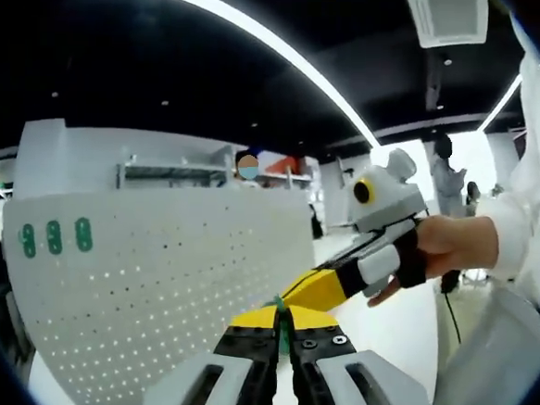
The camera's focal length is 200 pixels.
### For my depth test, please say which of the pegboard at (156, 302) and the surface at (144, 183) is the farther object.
The surface at (144, 183).

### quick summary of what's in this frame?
A gripper's jaws are in front of a white perforated board in a bright room with a black ceiling, while a person's hand holds another yellow-tipped gripper device on the right.

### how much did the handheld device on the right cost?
I can't tell its price from the photo.

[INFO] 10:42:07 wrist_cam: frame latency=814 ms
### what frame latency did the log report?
The log reported a frame latency of 814 ms.

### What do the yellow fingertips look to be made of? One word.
Plastic

